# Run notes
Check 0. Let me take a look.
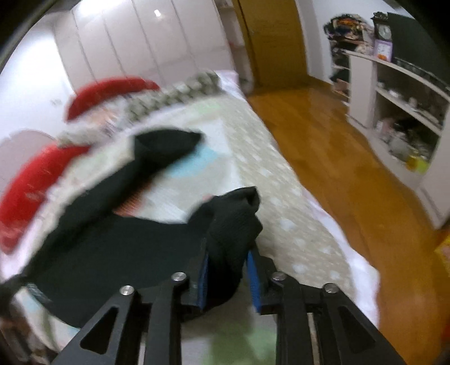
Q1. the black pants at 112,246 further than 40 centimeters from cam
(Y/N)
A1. N

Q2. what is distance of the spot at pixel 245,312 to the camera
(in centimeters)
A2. 13.2

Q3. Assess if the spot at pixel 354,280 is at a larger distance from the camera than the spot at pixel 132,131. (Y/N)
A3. N

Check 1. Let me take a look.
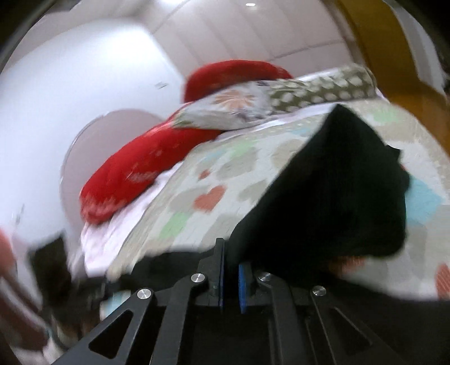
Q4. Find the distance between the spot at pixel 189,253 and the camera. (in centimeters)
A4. 26.1

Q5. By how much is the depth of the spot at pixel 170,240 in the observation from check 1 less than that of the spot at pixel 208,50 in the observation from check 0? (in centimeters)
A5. 106.0

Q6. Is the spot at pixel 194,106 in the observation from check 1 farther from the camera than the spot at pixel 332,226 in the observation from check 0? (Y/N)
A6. Y

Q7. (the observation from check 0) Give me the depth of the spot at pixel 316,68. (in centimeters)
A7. 185.9

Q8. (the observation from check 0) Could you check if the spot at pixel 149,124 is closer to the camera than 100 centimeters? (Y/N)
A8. Y

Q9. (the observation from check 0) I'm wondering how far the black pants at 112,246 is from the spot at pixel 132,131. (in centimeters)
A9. 55.8

